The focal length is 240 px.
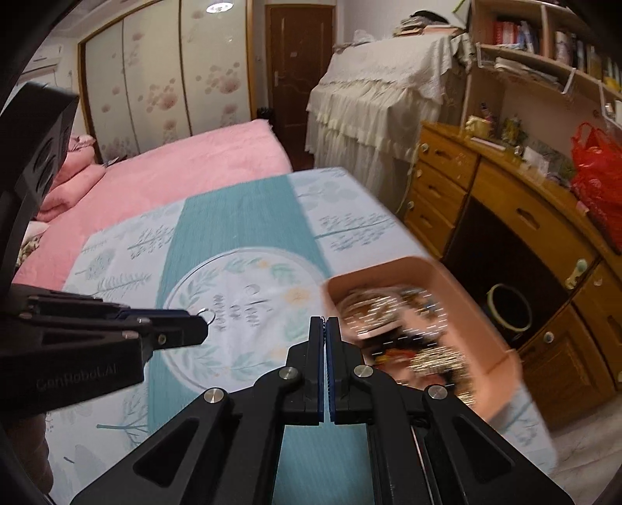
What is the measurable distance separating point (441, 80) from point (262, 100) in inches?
102.93

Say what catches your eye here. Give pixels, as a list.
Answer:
- ring (206,316)

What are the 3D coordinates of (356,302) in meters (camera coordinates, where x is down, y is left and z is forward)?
(0.035, -0.037, 0.240)

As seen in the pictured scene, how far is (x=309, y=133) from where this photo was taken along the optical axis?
7.150 ft

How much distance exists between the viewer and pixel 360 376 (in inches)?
2.94

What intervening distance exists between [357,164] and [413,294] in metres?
1.24

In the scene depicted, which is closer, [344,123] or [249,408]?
[249,408]

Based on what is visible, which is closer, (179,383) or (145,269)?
(179,383)

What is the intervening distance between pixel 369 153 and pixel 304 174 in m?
0.81

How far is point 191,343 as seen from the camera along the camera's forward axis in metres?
0.12

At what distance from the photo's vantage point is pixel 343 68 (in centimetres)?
141.7

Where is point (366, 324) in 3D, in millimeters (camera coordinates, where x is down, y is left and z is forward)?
(58, -47, 232)

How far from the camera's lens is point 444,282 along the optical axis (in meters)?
0.23

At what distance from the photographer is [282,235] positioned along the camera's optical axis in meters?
0.34

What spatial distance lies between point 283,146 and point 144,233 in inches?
110.54

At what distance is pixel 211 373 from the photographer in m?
0.20

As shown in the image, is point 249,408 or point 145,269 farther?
point 145,269

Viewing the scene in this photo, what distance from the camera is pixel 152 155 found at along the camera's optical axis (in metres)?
1.35
